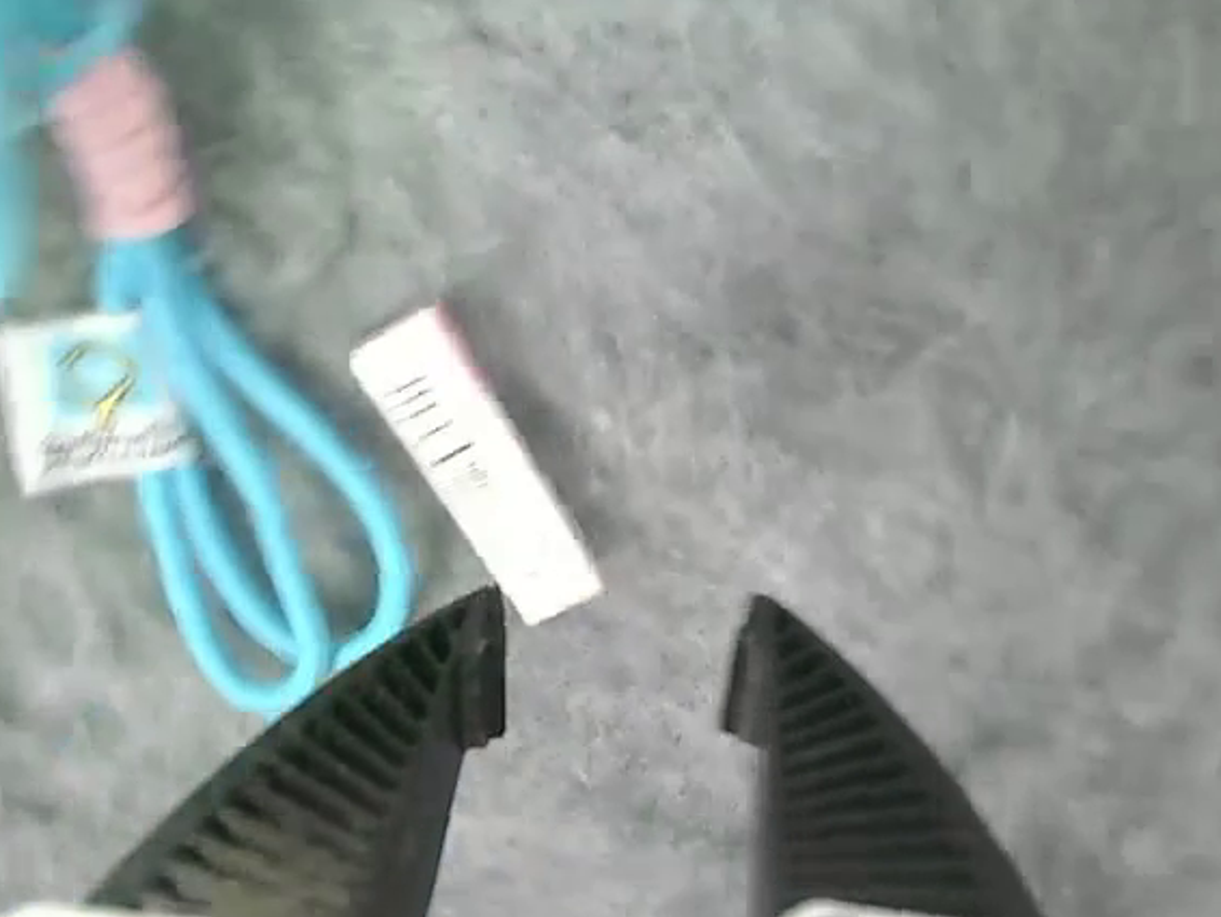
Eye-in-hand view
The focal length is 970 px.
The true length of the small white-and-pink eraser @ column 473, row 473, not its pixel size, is six centimetres.
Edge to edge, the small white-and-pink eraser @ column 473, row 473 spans two centimetres.
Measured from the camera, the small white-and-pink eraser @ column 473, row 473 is eighteen centimetres away.
